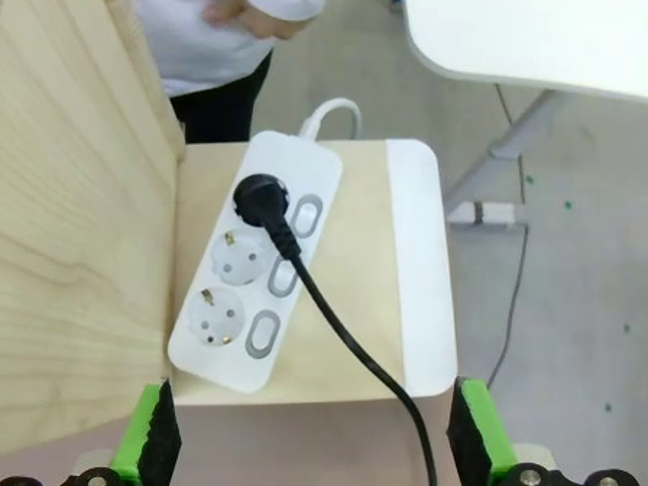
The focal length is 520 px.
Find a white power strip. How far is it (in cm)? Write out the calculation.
Position in the image: (233, 320)
Edge pixels: (211, 381), (298, 137)
Span in the image = √((298 - 211)² + (381 - 137)²) = 259 px
Actual span ≈ 17.8 cm
Distance = focal length × actual span / span in the image = 520 × 17.8 / 259 = 35.7 cm
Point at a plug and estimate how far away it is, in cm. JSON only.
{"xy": [262, 197], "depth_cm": 32.6}
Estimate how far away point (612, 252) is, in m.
1.402
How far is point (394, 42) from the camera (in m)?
1.542
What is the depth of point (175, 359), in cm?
33.0
